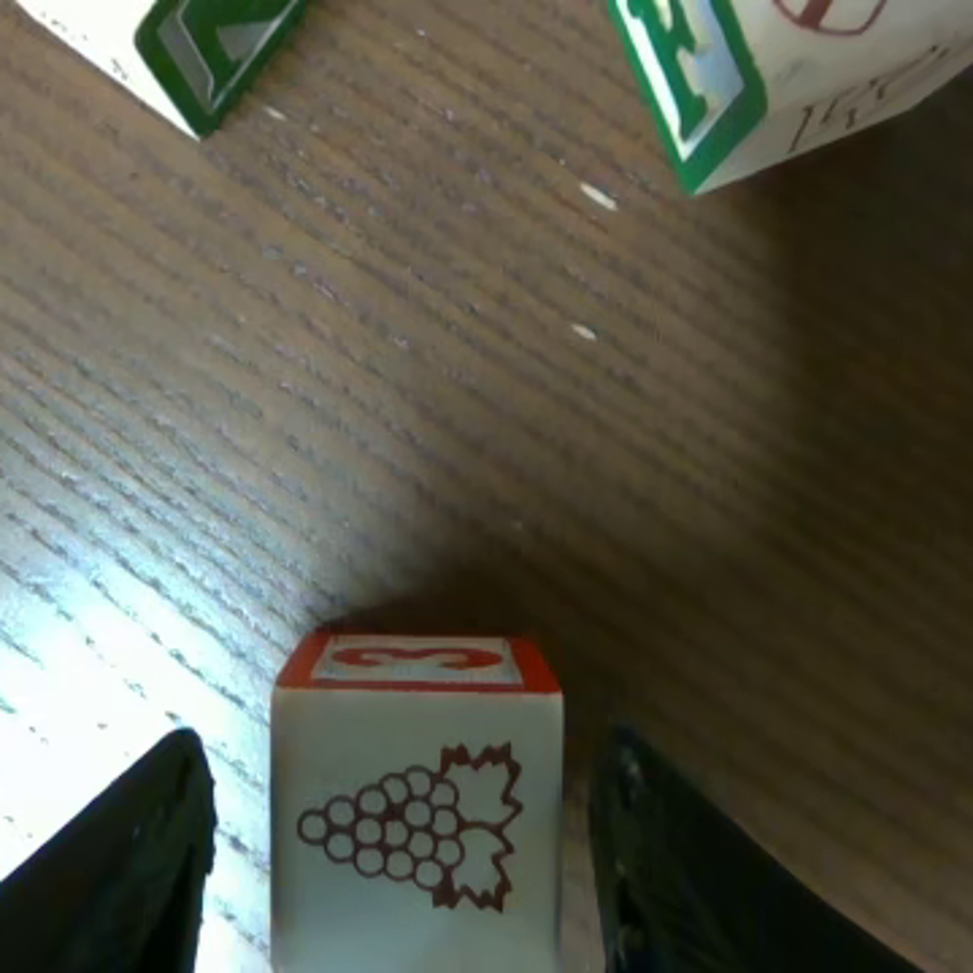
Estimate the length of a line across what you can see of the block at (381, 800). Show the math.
True span ~ 2.8 cm
Opposite edges: (274, 800), (560, 800)
Span in the image = 560 - 274 = 286 px
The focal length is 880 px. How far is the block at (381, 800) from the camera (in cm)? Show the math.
Depth = focal length * true span / span in the image = 880 * 2.8 / 286 = 8.6 cm
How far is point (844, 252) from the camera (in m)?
0.114
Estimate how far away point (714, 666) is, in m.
0.115
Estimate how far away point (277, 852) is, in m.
0.088
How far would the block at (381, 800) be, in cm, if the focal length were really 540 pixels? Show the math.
Depth = focal length * true span / span in the image = 540 * 2.8 / 286 = 5.3 cm
